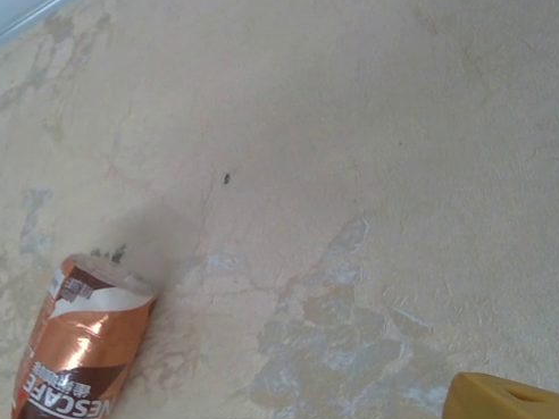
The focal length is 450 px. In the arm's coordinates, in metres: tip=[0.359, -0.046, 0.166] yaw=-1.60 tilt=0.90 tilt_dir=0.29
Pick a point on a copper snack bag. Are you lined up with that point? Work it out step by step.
Copper snack bag: at (98, 307)
Spot straight below the gripper: (332, 401)
Offset right in the picture ≈ -0.105 m
Offset up in the picture ≈ 0.045 m
Picture right, in the arm's axes = (cos(yaw), sin(yaw)) = (cos(-1.60), sin(-1.60)) = (-0.029, -1.000)
Picture up, in the arm's axes = (-sin(yaw), cos(yaw)) = (1.000, -0.029)
Move = offset right * picture right + offset up * picture up = -0.105 * (-0.029, -1.000) + 0.045 * (1.000, -0.029) = (0.048, 0.104) m
Target = tip + move = (0.359, -0.046) + (0.048, 0.104) = (0.407, 0.058) m
Distance to move = sqrt(0.048^2 + 0.104^2) = 0.115 m
Lined up (within 0.02 m)? 0.115 >= 0.02, so no
